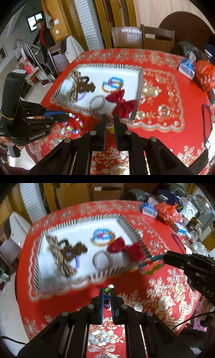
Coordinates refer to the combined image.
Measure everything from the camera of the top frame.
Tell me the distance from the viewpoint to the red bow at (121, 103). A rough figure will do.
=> That's 24 centimetres.
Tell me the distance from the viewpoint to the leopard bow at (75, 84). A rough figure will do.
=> That's 31 centimetres.
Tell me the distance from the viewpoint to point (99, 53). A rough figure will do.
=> That's 53 centimetres.
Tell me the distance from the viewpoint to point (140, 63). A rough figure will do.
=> That's 38 centimetres.
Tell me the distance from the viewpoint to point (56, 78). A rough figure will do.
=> That's 191 centimetres.
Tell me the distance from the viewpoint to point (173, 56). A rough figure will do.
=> That's 40 centimetres.
